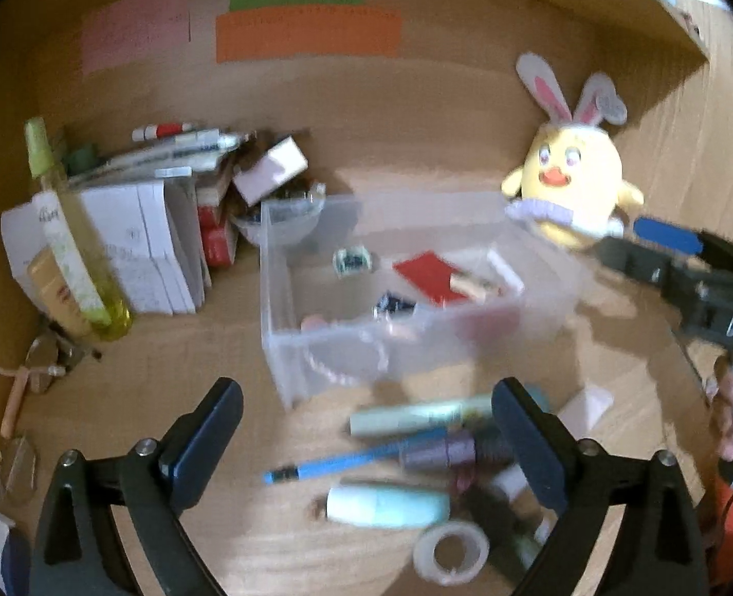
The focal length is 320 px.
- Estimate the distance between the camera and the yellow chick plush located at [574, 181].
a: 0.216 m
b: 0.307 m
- b
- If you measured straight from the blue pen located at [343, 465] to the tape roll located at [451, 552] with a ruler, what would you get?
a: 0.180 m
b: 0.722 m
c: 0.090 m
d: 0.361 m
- c
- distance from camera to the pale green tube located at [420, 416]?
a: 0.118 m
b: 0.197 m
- b
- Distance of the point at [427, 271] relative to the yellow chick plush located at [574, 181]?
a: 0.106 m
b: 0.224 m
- b
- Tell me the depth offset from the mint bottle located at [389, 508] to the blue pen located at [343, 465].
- 0.027 m
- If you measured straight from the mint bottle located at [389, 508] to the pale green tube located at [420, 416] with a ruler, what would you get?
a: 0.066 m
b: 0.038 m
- a
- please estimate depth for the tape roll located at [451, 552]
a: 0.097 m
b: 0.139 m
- b
